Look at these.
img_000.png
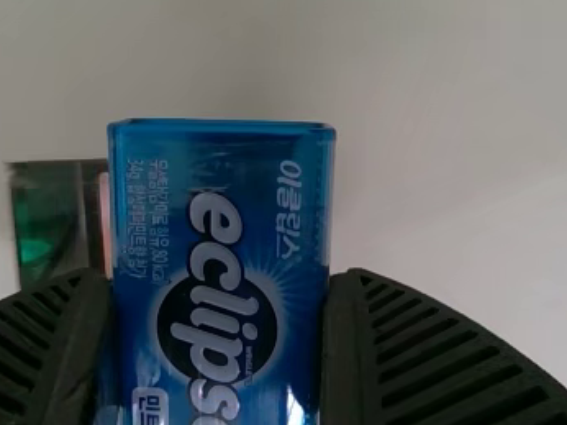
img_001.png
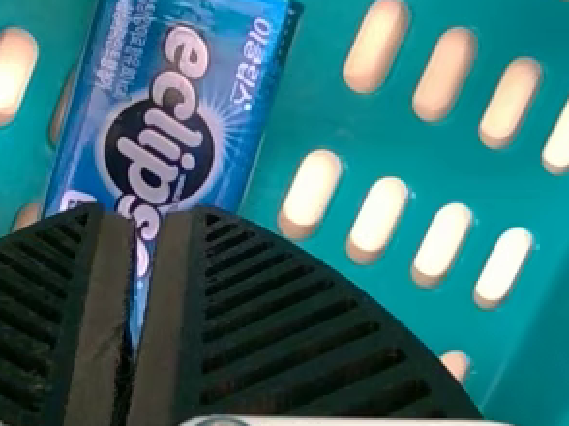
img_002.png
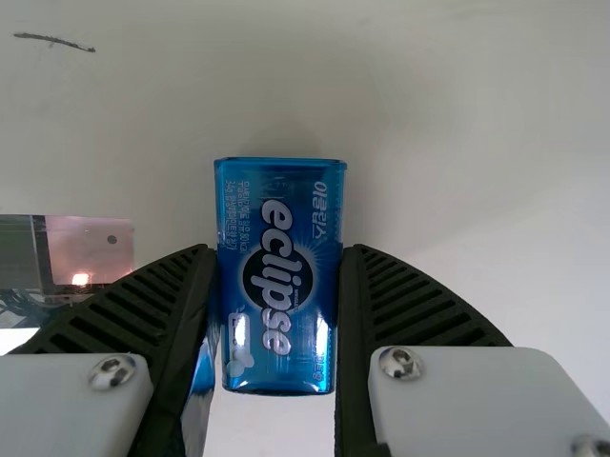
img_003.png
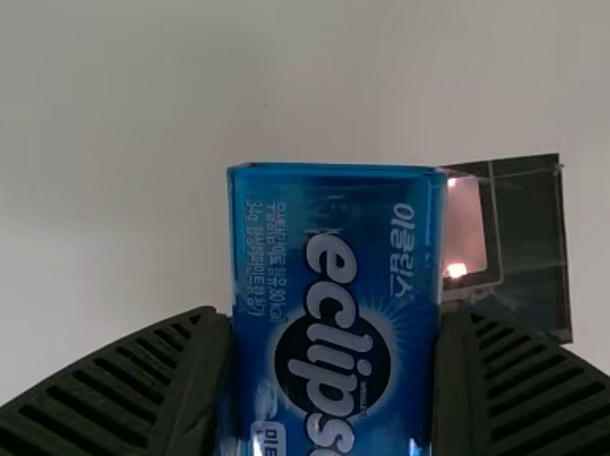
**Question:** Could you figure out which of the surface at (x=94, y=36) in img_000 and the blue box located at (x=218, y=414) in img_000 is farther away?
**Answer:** surface at (x=94, y=36) in img_000

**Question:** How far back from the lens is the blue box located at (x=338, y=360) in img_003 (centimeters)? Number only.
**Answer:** 11.0

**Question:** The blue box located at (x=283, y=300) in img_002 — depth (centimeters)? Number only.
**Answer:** 11.2

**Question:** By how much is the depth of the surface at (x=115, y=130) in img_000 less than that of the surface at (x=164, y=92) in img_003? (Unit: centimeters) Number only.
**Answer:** 6.5

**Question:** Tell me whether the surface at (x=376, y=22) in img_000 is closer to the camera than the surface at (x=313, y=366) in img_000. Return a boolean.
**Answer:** false

